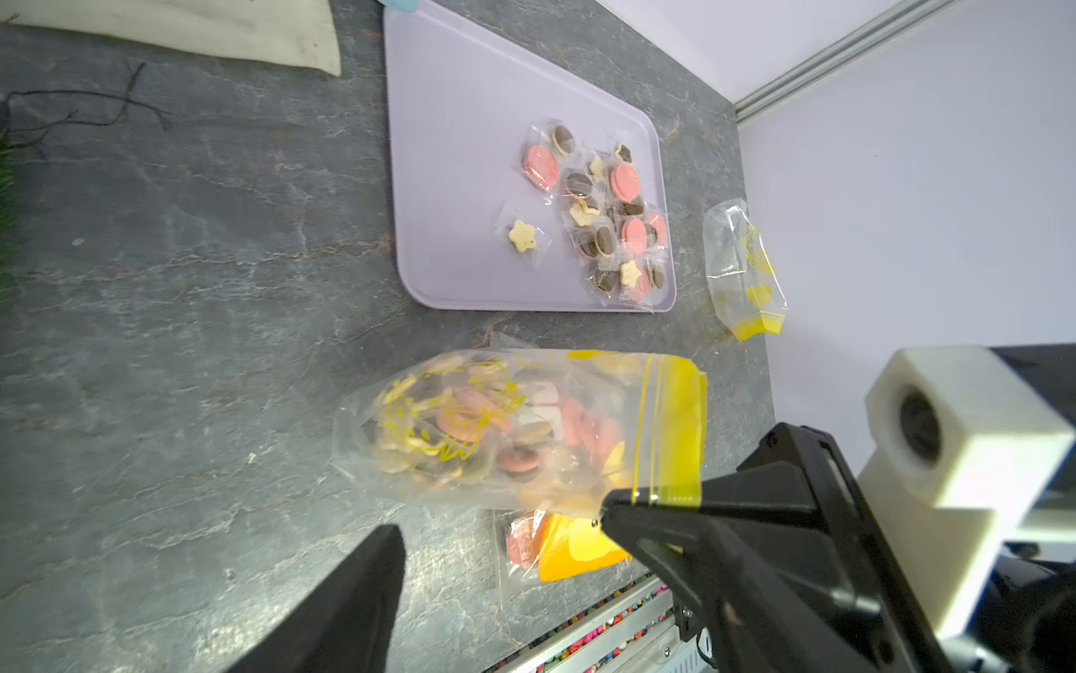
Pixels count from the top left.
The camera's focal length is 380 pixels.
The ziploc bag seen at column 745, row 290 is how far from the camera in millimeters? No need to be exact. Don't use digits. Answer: Five hundred seventy-two millimetres
